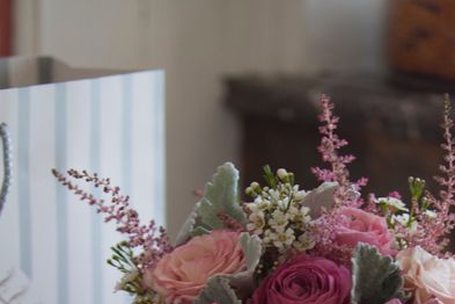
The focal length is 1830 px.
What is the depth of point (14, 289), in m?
1.15
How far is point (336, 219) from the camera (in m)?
1.06
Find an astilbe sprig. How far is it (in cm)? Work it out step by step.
Position in the image: (445, 203)
Edges: (433, 254), (448, 96)
Size in pixels = √((448 - 433)² + (254 - 96)²) = 159 px
Physical size ≈ 9.4 cm
Depth = focal length · physical size / size in pixels = 1830 · 9.4 / 159 = 108.2 cm
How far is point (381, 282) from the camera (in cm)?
104.3
